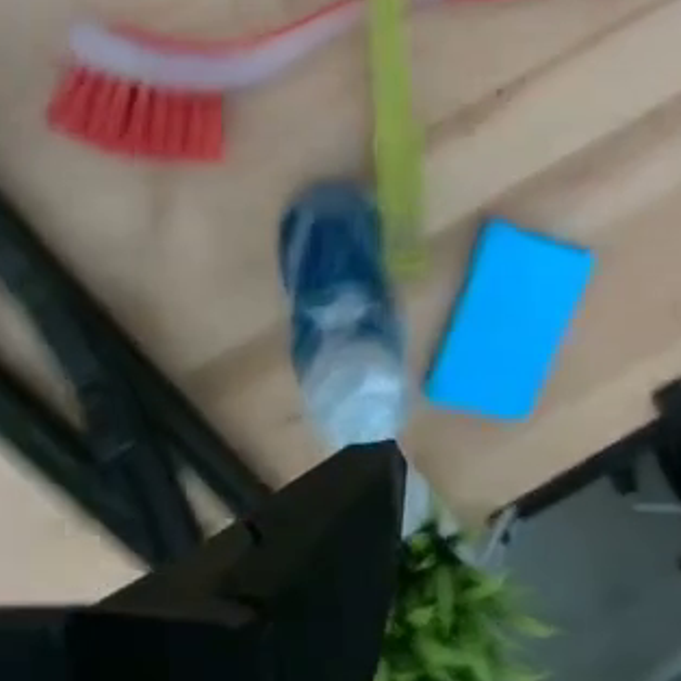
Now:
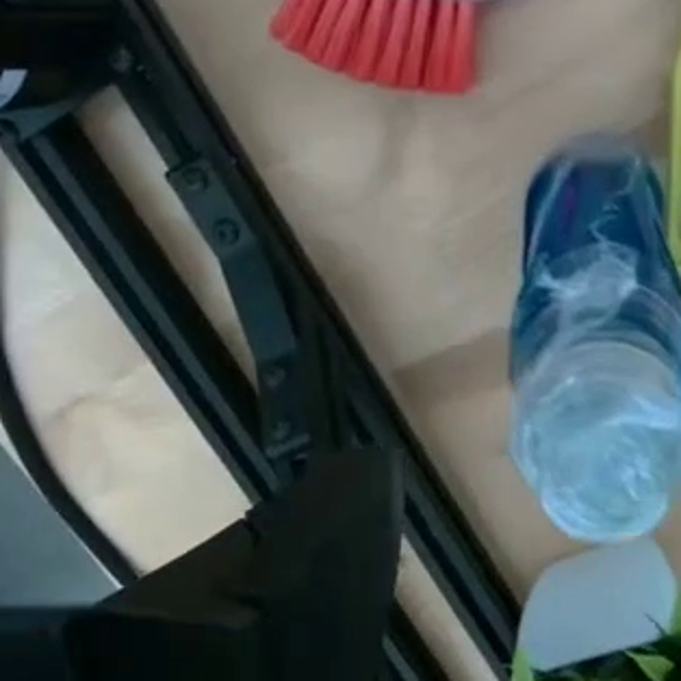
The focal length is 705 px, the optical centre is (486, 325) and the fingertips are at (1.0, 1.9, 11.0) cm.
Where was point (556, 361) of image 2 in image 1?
[325, 363]
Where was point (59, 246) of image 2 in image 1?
out of view
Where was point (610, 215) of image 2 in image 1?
[341, 257]
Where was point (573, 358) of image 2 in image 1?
[334, 359]
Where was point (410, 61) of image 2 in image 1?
[173, 138]
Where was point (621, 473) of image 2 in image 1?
[372, 420]
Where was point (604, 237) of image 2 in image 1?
[343, 275]
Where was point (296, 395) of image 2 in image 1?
[115, 409]
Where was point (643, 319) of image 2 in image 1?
[371, 325]
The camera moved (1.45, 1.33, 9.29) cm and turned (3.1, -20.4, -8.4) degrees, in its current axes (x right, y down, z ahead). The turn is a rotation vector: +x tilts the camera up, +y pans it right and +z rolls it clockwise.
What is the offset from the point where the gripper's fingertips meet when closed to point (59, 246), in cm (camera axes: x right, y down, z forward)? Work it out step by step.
Same point in image 1: out of view, so can't triangulate
Depth ~ 28.4 cm
Right of the camera ~ -17.4 cm
Down from the camera ~ -3.2 cm
Offset = (right, down, depth) - fingertips = (-17.4, -3.2, 28.4) - (1.0, 1.9, 11.0) = (-18.4, -5.1, 17.4) cm
Between the fingers? no
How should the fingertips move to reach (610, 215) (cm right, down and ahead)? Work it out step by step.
Same point in image 1: (341, 257)
Lens distortion: small
Corrected for the turn = (341, 257) rotated by (-3.1, 20.4, 8.4) degrees = (603, 294)
Shift in y = 294 - 215 = 79 px
Pixels from centre = 294 - 325 = -31 px
Depth = (focal length * move down - pixels from centre * move ahead) / shift = (705 * 1.33 - (-31) * 9.29) / 79 = (937.65 - (-287.99)) / 79 = 1225.64 / 79 = 15.5 cm
Right of the camera = (x - centre x) * depth / focal length = (610 - 486) * 15.5 / 705 = 2.7 cm
Down from the camera = (y - centre y) * depth / focal length = (215 - 325) * 15.5 / 705 = -2.4 cm
Offset = (right, down, depth) - fingertips = (2.7, -2.4, 15.5) - (1.0, 1.9, 11.0) = (1.7, -4.3, 4.5) cm
Between the fingers? no
